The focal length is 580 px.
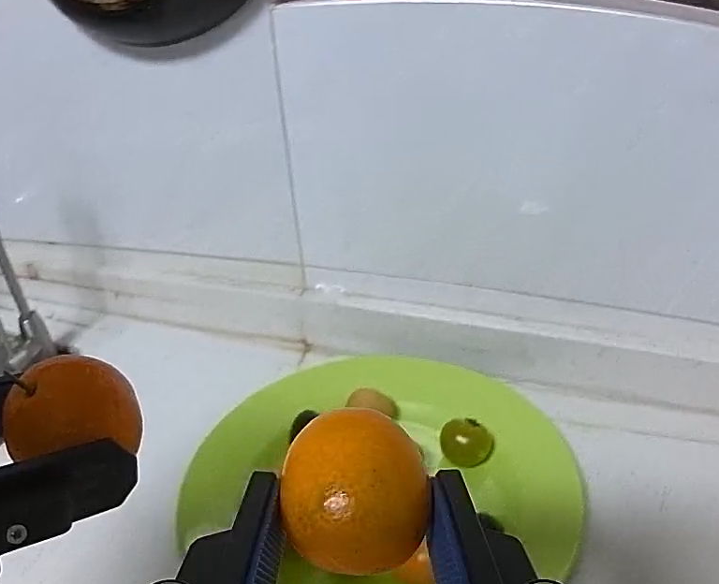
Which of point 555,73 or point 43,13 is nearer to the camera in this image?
point 555,73

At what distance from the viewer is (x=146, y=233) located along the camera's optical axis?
0.452m

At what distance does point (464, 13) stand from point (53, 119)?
0.338 m

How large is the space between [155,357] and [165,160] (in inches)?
6.07

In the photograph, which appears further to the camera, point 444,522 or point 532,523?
point 532,523

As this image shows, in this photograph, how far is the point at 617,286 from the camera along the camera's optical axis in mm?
338

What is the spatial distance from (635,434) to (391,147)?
0.778ft

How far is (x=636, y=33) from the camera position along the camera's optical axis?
25.6 centimetres

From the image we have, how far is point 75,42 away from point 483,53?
29.9 centimetres

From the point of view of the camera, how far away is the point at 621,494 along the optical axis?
29.4cm

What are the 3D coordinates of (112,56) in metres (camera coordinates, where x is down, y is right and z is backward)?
(-0.175, -0.178, -0.370)

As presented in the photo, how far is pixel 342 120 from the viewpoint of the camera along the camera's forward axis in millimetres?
343

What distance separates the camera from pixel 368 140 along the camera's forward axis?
0.346 m

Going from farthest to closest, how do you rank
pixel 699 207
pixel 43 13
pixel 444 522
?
pixel 43 13
pixel 699 207
pixel 444 522

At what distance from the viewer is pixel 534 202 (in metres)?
0.329

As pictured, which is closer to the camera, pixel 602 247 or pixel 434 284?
pixel 602 247

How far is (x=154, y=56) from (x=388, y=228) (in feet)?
0.664

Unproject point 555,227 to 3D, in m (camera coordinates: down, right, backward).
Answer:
(-0.040, 0.118, -0.333)

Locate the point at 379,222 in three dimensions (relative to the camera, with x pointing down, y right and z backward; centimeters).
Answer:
(-4.5, 1.3, -37.4)

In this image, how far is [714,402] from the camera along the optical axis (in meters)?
0.333

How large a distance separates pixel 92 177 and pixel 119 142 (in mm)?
51

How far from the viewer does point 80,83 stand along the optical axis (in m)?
0.392

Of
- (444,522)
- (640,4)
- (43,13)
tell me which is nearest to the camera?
(444,522)
